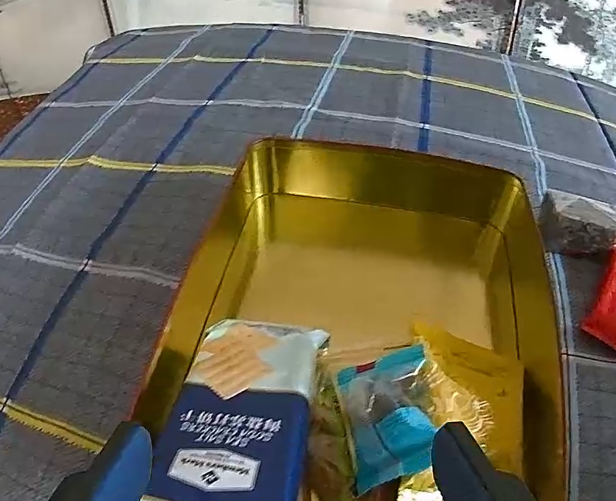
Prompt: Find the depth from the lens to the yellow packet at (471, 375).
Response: 0.194 m

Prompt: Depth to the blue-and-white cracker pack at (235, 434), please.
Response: 0.154 m

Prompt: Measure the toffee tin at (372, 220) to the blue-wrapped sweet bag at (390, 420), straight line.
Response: 0.164 m

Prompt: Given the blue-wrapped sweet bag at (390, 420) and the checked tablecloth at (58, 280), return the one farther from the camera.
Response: the checked tablecloth

